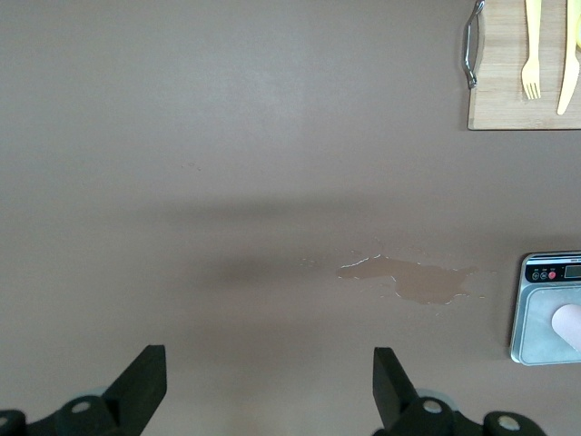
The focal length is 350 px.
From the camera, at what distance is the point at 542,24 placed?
498mm

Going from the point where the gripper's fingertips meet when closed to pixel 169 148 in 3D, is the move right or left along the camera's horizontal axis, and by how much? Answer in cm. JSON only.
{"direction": "left", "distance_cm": 16.7}

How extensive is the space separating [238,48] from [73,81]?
0.228m

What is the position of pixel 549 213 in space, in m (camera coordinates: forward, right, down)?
(0.575, 0.423, -0.013)

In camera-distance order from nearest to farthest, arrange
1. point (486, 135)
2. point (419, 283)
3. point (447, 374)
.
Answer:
point (486, 135) < point (419, 283) < point (447, 374)

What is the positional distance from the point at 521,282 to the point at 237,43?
58.2cm

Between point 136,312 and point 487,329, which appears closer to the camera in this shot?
point 136,312

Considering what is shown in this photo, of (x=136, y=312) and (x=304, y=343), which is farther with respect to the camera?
(x=304, y=343)

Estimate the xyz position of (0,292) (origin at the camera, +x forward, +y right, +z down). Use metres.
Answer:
(0.529, -0.444, 0.106)

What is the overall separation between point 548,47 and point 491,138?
0.466 ft

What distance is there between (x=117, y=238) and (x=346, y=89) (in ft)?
1.322

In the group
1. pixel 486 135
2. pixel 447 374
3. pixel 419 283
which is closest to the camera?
pixel 486 135

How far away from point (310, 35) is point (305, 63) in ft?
0.118

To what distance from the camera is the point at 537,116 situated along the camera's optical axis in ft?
1.720

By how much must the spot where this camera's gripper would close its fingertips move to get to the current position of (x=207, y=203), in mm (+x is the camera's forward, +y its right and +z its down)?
(361, -118, -89)

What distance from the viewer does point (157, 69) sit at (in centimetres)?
47.7

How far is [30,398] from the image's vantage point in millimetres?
574

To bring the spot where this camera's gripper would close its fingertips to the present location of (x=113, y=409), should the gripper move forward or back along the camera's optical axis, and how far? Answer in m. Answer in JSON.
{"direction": "back", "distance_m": 0.053}

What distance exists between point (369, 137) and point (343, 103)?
0.209 feet

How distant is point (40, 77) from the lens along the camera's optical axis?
0.467 m

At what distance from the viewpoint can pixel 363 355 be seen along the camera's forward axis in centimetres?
60.7

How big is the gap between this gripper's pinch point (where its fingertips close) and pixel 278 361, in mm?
466

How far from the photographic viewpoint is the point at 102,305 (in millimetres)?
547

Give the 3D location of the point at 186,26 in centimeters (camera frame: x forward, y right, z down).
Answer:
(46.8, -14.3, -26.2)

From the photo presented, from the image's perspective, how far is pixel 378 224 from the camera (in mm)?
555

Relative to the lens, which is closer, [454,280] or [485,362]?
[454,280]

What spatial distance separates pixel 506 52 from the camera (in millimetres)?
502
